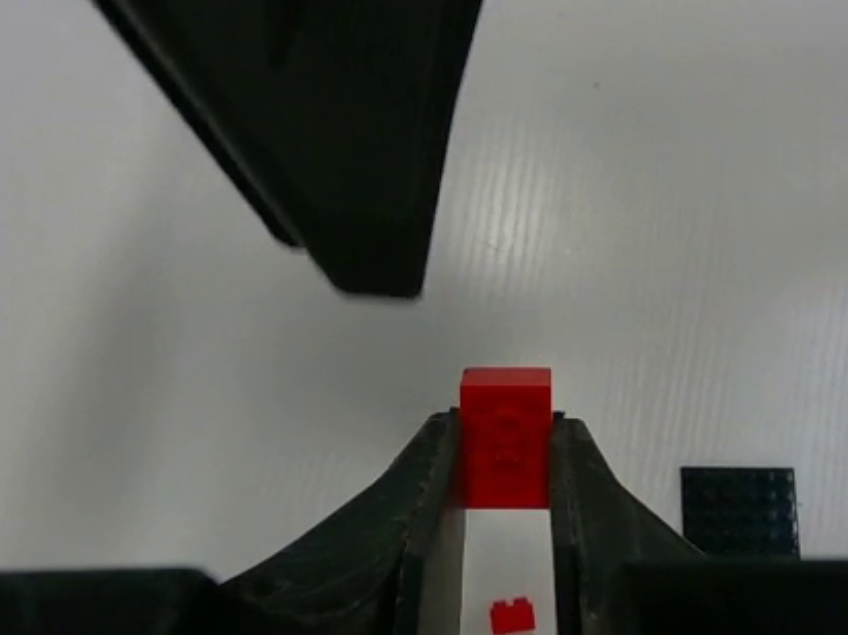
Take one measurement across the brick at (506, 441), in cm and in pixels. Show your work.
Real span ≈ 2.5 cm
Endpoints: (506, 368), (506, 508)
Span in pixels = 508 - 368 = 140 px
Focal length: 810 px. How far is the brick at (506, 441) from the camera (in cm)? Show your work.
Depth = focal length · real span / span in pixels = 810 · 2.5 / 140 = 14.5 cm
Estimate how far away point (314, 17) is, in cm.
9.4
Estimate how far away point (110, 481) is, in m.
0.315
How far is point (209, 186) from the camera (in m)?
0.350
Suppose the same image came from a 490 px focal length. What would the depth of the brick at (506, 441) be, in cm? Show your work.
Depth = focal length · real span / span in pixels = 490 · 2.5 / 140 = 8.8 cm
